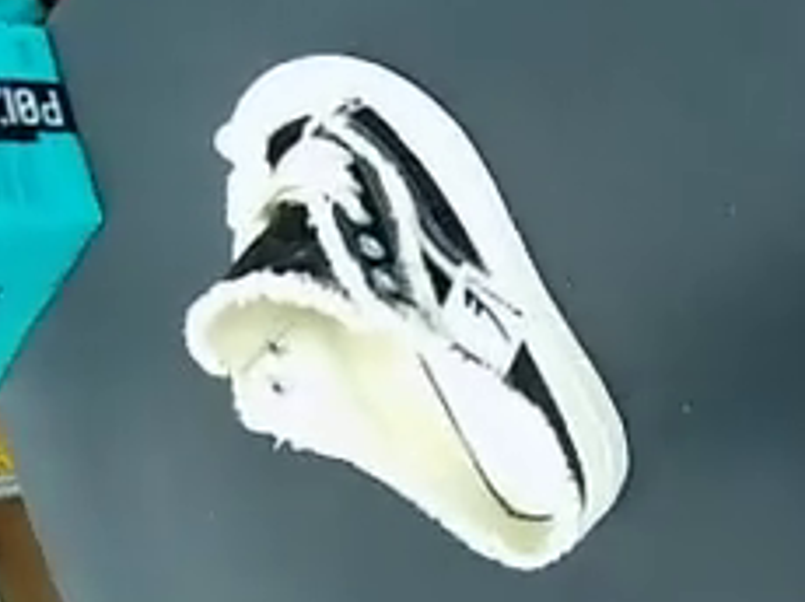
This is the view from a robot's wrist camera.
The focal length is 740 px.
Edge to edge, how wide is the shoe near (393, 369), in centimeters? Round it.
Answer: Just about 14cm.
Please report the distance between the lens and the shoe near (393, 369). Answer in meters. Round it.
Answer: Maybe 0.34m.
